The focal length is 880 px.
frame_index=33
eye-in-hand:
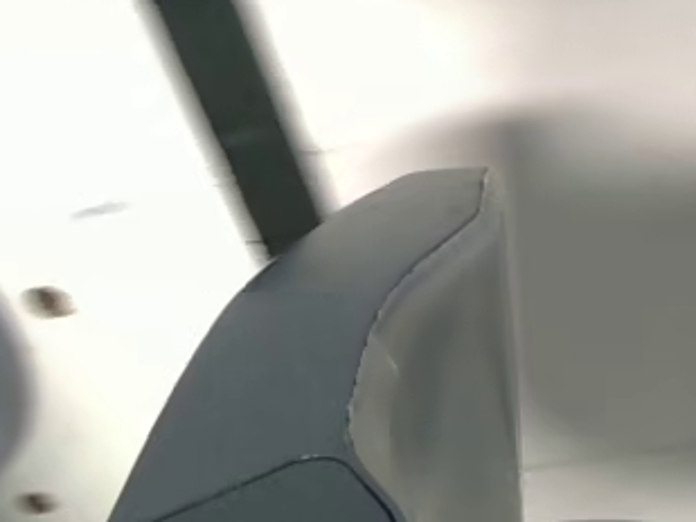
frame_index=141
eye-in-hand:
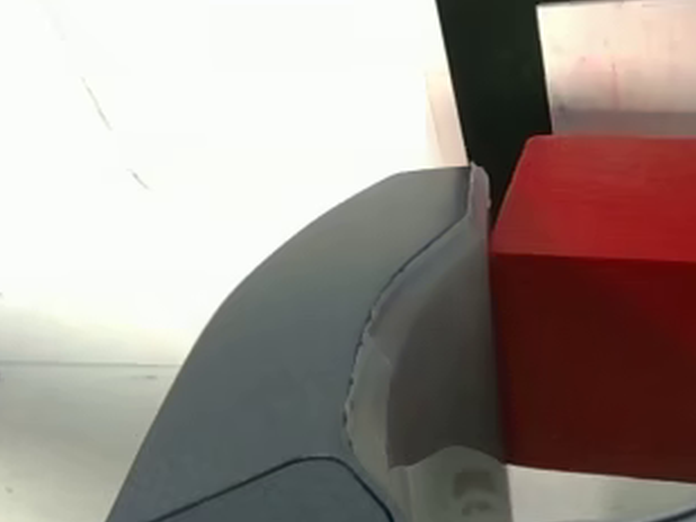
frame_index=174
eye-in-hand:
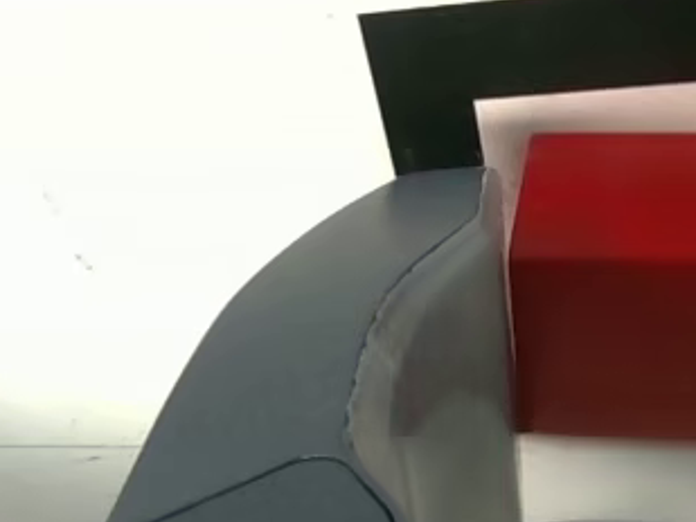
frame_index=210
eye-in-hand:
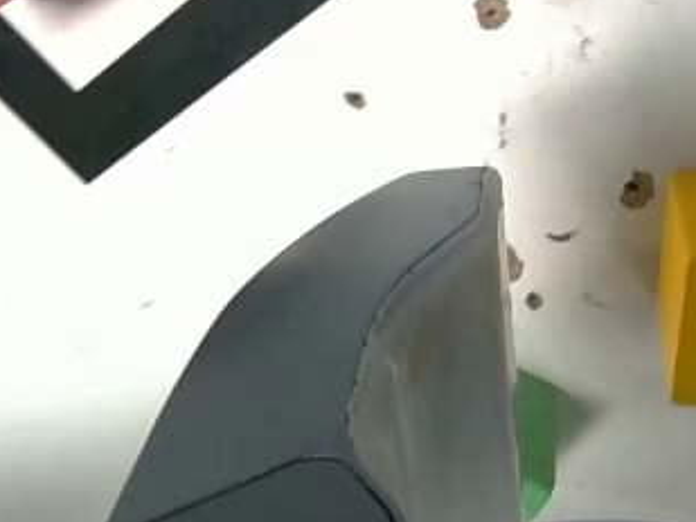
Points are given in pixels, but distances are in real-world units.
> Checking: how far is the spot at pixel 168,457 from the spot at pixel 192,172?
15.5 centimetres
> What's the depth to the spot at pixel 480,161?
21.1 centimetres
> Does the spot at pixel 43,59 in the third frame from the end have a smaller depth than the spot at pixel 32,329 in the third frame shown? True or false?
True
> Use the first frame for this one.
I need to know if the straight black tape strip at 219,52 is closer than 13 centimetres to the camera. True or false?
False
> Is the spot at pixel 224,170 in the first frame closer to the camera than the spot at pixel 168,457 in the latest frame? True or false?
False
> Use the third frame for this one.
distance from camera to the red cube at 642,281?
12.7 centimetres
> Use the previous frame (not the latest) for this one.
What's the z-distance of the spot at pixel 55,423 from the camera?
24.9 centimetres
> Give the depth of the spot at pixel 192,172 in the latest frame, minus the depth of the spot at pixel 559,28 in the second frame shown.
7.6 centimetres
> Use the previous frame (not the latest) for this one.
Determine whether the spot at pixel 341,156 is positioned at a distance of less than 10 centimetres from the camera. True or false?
False
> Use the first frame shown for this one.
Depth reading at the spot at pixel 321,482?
7.5 centimetres
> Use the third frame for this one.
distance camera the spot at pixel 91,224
20.2 centimetres
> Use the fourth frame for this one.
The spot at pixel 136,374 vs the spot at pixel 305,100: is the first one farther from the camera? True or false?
True
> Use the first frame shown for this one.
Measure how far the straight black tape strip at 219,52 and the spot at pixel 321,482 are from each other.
12.0 centimetres
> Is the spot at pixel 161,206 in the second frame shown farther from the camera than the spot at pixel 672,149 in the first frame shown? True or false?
True
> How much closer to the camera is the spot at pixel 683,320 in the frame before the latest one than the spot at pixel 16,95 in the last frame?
10.0 centimetres
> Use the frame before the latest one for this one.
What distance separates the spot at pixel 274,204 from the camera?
18.6 centimetres
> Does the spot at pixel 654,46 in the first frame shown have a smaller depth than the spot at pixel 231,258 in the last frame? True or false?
True
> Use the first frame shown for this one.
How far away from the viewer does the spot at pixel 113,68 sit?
18.2 centimetres
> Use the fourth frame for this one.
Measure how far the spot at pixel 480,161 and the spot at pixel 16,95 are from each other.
11.4 centimetres
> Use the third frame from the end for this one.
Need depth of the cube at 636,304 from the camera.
11.0 centimetres
